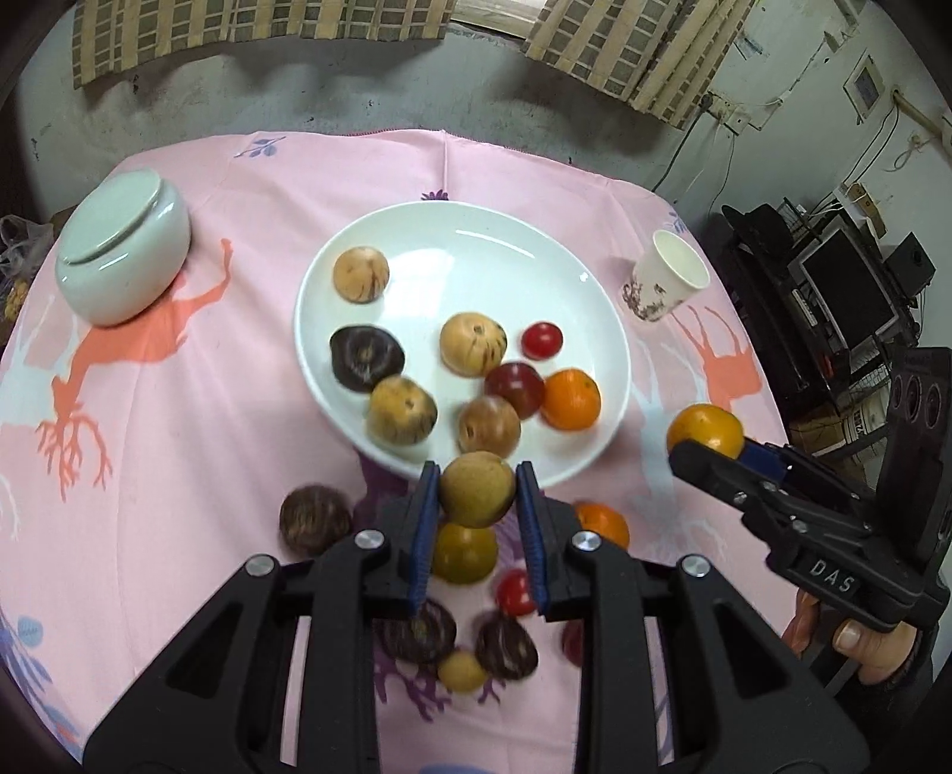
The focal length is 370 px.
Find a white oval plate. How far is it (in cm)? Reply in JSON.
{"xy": [536, 268], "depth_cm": 32.6}
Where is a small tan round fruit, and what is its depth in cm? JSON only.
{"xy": [476, 487], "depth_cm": 11.0}
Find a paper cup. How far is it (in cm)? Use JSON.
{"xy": [667, 286], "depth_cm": 29.6}
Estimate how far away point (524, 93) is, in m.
0.69
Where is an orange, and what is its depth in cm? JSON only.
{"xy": [570, 398], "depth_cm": 23.5}
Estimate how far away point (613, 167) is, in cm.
90.6
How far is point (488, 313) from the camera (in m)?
0.30
